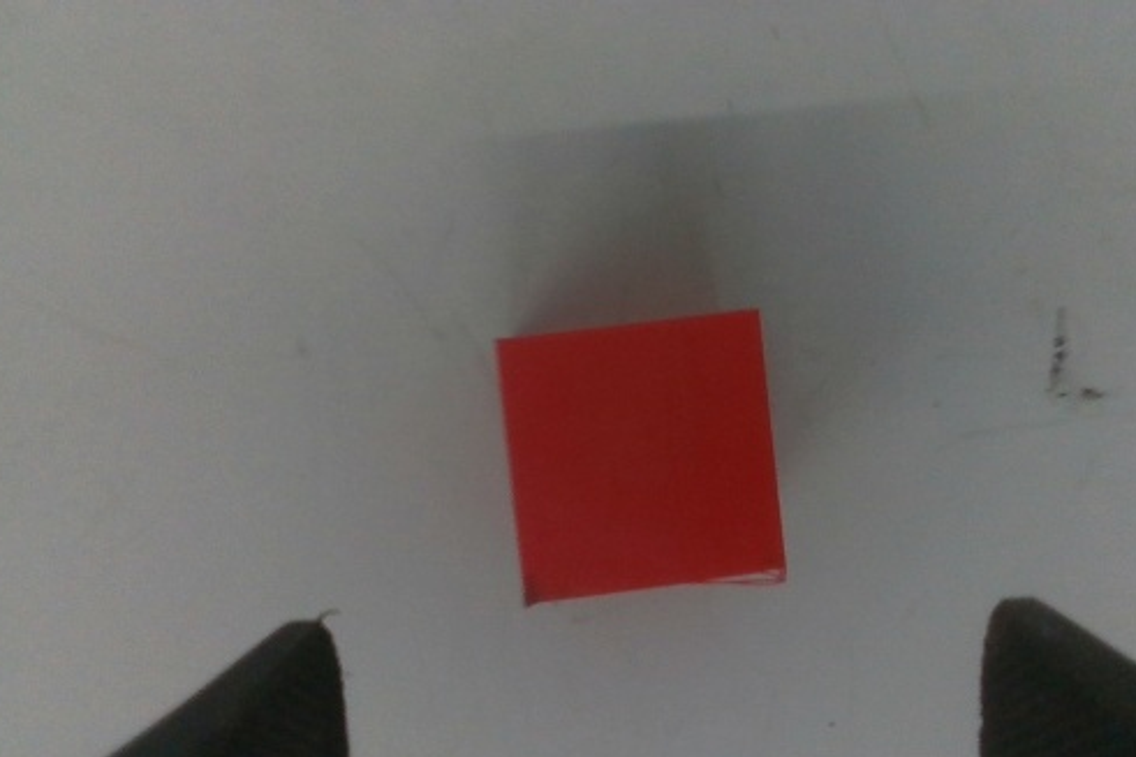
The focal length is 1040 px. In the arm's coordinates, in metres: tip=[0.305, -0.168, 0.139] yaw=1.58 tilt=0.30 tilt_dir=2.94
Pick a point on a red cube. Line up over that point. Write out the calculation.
Red cube: pixel (637, 454)
Spot straight below the gripper: (638, 546)
Gap right in the picture ≈ 0.001 m
Gap up in the picture ≈ 0.016 m
Picture right, in the arm's axes = (cos(yaw), sin(yaw)) = (cos(1.58), sin(1.58)) = (-0.009, 1.000)
Picture up, in the arm's axes = (-sin(yaw), cos(yaw)) = (-1.000, -0.009)
Move = gap right × picture right + gap up × picture up = 0.001 × (-0.009, 1.000) + 0.016 × (-1.000, -0.009) = (-0.016, 0.001) m
New position = tip + move = (0.305, -0.168) + (-0.016, 0.001) = (0.289, -0.167) m
Length of the move = √((-0.016)² + 0.001²) = 0.016 m
Lined up before the move (within 0.02 m)? 0.016 < 0.02, so yes
